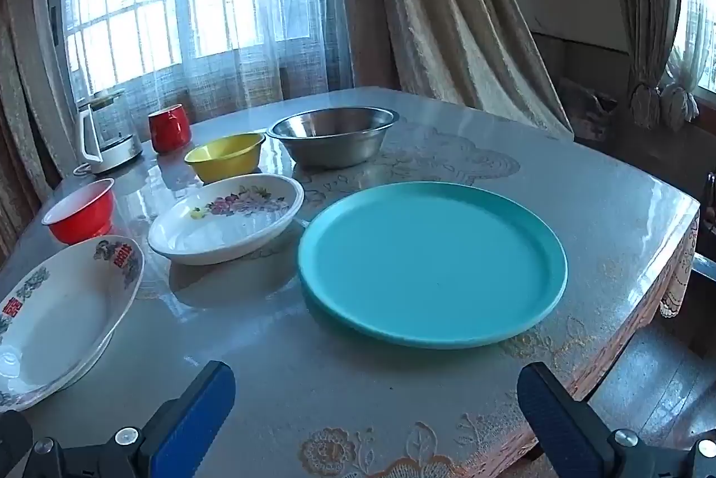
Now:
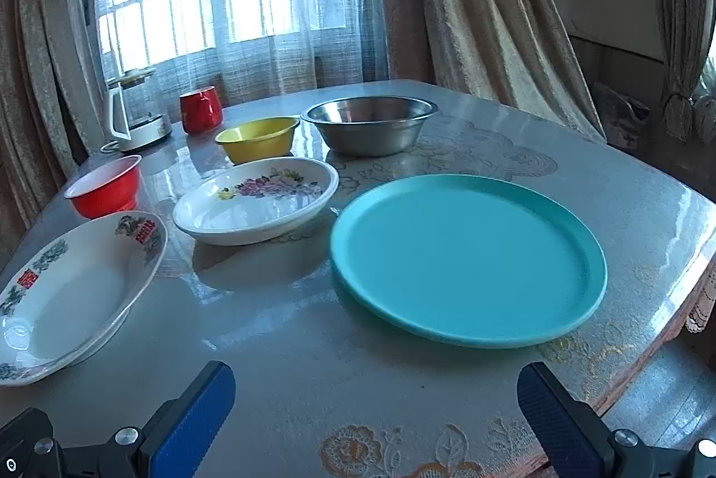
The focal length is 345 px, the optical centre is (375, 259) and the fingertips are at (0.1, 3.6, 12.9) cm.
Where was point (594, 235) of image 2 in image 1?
[554, 233]
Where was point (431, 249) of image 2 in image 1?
[395, 257]
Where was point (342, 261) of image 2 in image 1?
[310, 275]
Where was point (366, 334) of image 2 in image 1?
[335, 342]
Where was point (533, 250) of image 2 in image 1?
[495, 252]
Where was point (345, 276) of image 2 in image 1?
[313, 289]
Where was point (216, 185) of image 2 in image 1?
[187, 205]
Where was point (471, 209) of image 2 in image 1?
[434, 216]
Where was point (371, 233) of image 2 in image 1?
[337, 246]
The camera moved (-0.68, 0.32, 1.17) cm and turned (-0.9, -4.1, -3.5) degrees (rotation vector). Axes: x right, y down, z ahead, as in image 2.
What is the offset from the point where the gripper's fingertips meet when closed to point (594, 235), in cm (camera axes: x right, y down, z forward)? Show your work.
In image 1: (554, 233)
Lens distortion: too large to triangulate
Depth by eye ≈ 25.7 cm
Right of the camera ≈ 19.2 cm
Down from the camera ≈ -2.1 cm
From the fingertips = (right, down, depth) − fingertips = (19.2, -2.1, 25.7) − (0.1, 3.6, 12.9) = (19.1, -5.7, 12.8) cm
Is that point where the fingertips would close? no
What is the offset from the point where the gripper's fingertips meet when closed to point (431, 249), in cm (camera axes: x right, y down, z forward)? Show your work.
In image 1: (395, 257)
Lens distortion: too large to triangulate
Depth by eye ≈ 23.8 cm
Right of the camera ≈ 4.0 cm
Down from the camera ≈ -0.8 cm
From the fingertips = (right, down, depth) − fingertips = (4.0, -0.8, 23.8) − (0.1, 3.6, 12.9) = (3.9, -4.4, 10.9) cm
Is that point where the fingertips would close? no
